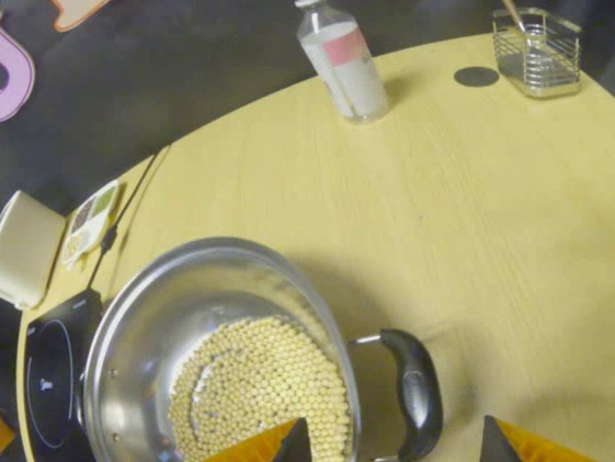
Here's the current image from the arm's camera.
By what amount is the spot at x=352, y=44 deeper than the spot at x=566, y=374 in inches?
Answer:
I'd say 5 inches.
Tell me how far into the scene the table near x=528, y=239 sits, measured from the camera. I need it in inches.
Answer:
Somewhere near 9 inches.
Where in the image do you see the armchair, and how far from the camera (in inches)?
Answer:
I'd need a view that shows the armchair, and this one doesn't.
